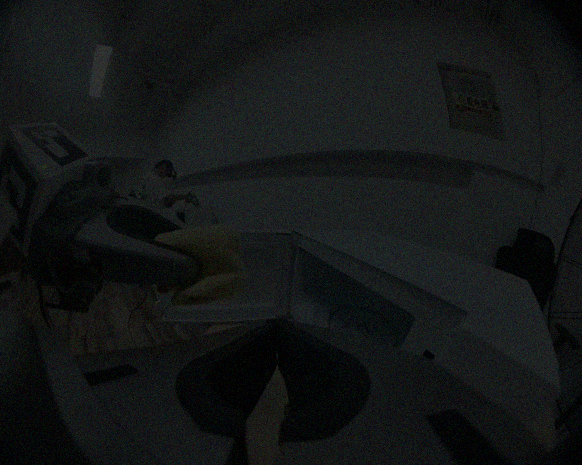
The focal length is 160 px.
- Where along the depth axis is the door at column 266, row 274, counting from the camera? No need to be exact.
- Approx. 38 centimetres
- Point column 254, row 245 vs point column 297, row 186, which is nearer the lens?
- Point column 254, row 245
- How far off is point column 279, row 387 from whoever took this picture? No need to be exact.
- Approx. 23 centimetres
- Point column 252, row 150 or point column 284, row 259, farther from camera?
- Point column 252, row 150
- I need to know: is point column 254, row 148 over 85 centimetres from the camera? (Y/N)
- Y
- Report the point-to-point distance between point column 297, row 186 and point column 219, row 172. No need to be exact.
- Approx. 109 centimetres
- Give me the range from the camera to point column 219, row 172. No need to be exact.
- Approx. 180 centimetres
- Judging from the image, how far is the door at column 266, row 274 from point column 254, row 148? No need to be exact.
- Approx. 138 centimetres
